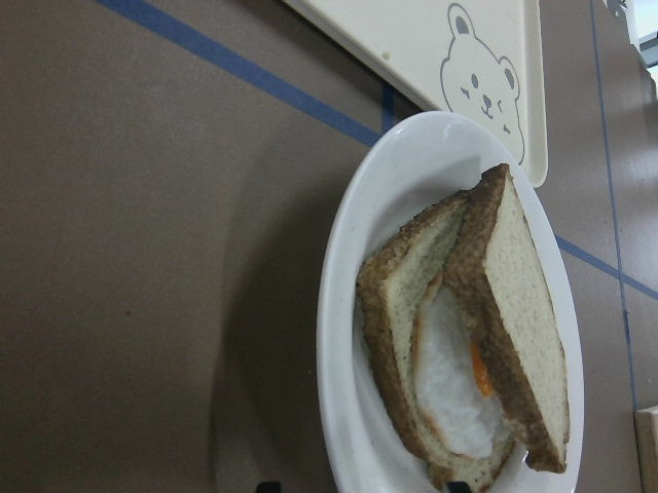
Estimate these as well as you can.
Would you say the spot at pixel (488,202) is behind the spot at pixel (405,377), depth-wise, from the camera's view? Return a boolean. True
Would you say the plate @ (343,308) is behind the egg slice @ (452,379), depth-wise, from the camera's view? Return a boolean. False
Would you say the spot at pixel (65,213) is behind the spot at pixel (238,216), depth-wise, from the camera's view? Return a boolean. False
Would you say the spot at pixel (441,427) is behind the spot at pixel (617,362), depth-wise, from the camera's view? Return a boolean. False
